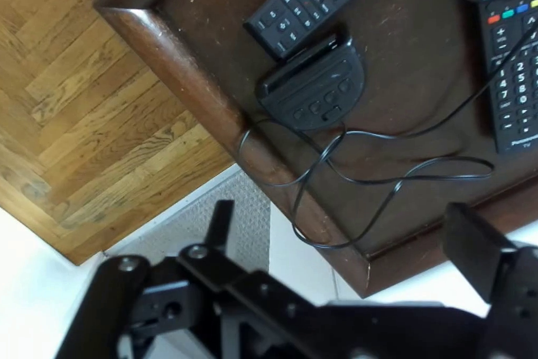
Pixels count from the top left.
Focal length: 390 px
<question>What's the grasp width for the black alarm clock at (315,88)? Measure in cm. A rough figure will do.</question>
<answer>about 9 centimetres</answer>
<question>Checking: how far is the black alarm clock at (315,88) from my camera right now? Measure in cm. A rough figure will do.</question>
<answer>about 33 centimetres</answer>
